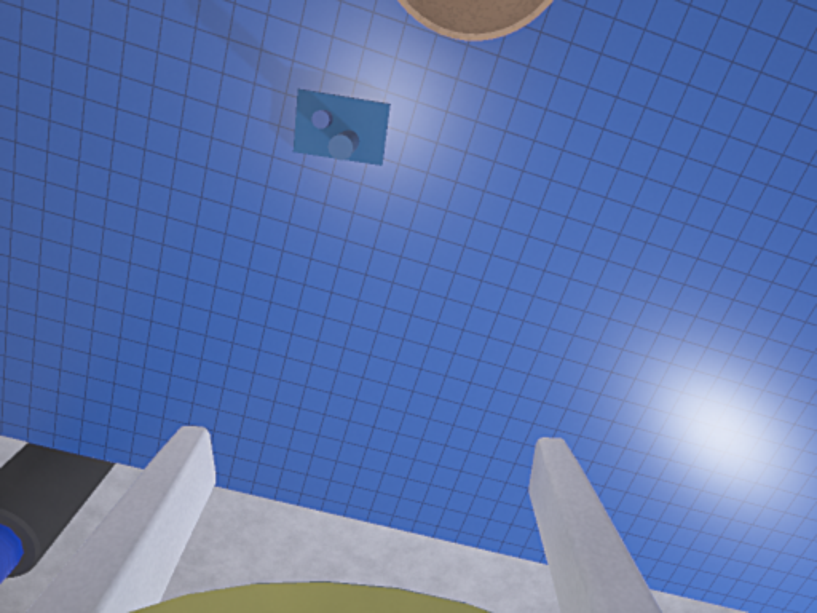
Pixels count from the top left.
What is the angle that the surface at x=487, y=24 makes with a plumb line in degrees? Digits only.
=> 30
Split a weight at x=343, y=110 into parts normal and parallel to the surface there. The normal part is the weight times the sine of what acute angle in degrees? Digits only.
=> 90
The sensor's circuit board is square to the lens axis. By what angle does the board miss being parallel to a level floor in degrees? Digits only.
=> 21
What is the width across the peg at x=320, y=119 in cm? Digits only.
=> 1.2
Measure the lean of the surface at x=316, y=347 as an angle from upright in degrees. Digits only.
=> 90
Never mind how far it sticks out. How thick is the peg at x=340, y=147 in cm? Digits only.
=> 1.5
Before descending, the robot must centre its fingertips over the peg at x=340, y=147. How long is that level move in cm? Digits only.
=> 5.5
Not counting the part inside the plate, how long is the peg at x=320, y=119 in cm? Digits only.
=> 2.1
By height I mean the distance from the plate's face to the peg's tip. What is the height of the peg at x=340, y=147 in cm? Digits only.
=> 5.5
